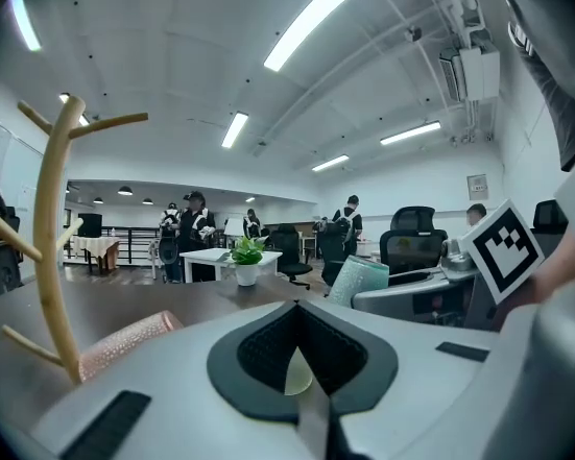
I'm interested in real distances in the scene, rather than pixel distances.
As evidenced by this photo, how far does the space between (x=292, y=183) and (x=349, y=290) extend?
5.651 meters

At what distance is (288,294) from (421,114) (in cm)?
421.6

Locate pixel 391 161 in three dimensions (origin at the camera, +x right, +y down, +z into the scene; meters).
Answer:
(3.175, -2.091, 4.011)

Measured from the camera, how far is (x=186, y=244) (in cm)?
181.3

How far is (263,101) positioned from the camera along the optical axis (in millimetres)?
2641

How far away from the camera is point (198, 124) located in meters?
3.111

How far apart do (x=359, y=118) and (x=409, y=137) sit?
1.496m

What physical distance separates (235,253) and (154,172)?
428.8 cm

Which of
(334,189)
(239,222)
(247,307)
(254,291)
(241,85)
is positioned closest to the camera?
(247,307)

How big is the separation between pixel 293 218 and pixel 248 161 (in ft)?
9.200

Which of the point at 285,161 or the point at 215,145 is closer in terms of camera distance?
the point at 215,145

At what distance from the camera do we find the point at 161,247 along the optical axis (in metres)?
2.238

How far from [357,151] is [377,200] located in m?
1.635

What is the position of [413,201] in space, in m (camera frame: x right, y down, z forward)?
(3.523, -0.769, 3.637)

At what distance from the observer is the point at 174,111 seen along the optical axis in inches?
101.09

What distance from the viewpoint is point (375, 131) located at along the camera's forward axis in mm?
3066

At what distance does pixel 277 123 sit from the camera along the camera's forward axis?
3.083 m

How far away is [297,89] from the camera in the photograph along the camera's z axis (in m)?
2.303

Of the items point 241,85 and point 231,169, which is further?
point 231,169

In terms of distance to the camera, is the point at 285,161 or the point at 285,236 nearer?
the point at 285,236

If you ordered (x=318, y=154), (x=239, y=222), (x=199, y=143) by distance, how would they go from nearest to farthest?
1. (x=239, y=222)
2. (x=199, y=143)
3. (x=318, y=154)

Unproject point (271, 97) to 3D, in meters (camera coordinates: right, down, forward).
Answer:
(-0.325, -2.617, 2.537)

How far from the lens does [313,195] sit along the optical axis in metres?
6.084
